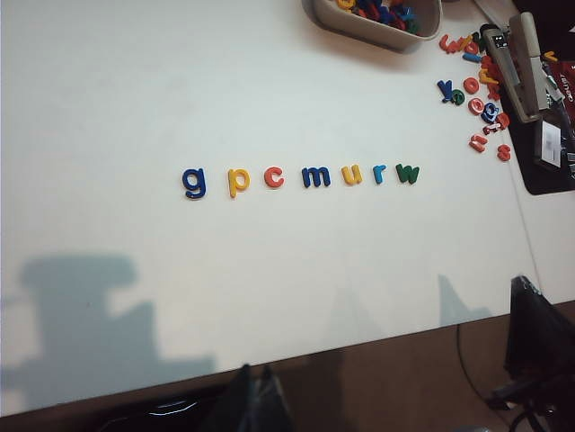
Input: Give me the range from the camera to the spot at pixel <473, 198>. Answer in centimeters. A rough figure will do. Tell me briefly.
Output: Its depth is about 57 cm.
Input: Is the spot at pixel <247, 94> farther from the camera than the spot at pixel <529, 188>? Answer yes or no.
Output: No
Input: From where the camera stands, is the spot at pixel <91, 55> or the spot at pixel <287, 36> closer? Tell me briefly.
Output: The spot at pixel <91, 55>, I think.
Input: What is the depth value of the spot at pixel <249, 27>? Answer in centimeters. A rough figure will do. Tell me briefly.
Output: Looks like 51 cm.
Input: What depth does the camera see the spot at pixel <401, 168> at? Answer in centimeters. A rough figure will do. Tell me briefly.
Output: Estimated at 54 cm.
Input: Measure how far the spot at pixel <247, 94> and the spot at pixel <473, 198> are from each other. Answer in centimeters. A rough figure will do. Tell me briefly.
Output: My estimate is 34 cm.
